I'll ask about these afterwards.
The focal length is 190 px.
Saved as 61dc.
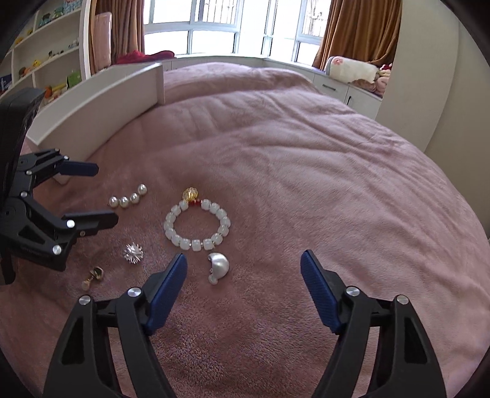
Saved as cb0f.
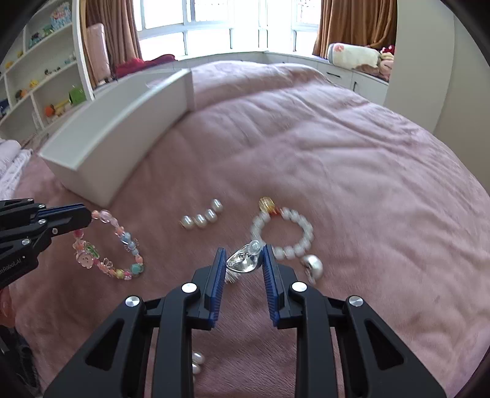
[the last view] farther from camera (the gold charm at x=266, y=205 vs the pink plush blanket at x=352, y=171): the pink plush blanket
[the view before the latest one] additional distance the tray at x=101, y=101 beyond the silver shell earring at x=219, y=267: 53mm
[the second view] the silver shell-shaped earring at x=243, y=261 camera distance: 112mm
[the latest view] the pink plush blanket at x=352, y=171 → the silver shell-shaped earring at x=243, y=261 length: 238mm
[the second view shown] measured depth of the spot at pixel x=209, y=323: 66mm
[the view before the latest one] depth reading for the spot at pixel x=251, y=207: 199mm
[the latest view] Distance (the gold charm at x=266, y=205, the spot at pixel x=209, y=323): 166mm
